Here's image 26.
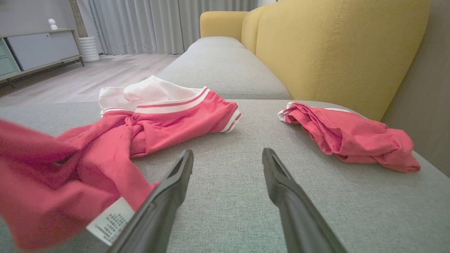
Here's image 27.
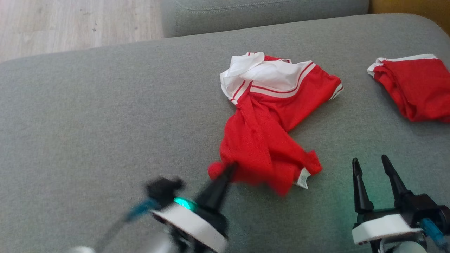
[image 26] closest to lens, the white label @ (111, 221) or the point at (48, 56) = the white label @ (111, 221)
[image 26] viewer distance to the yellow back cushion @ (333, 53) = 48 centimetres
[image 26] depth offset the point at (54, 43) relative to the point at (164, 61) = -76 centimetres
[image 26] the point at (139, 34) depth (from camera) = 318 centimetres
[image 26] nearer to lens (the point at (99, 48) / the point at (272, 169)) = the point at (272, 169)
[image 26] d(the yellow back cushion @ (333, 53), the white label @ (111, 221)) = 62 centimetres
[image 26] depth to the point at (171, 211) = 7 centimetres
